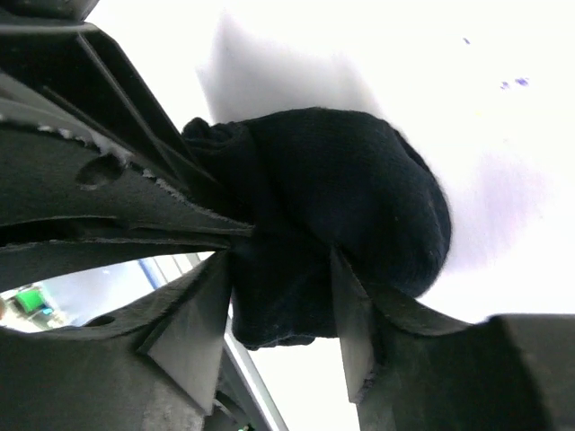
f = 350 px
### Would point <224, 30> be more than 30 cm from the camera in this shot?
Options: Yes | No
No

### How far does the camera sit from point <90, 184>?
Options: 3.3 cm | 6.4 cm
6.4 cm

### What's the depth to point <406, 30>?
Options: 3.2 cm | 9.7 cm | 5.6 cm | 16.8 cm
9.7 cm

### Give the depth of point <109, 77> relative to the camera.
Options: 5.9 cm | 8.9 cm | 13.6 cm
8.9 cm

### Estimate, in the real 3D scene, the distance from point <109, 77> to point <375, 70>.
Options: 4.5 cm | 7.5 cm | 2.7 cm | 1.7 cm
7.5 cm

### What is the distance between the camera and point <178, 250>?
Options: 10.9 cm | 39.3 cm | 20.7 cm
10.9 cm

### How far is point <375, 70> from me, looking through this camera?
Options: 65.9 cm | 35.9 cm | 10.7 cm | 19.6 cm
10.7 cm

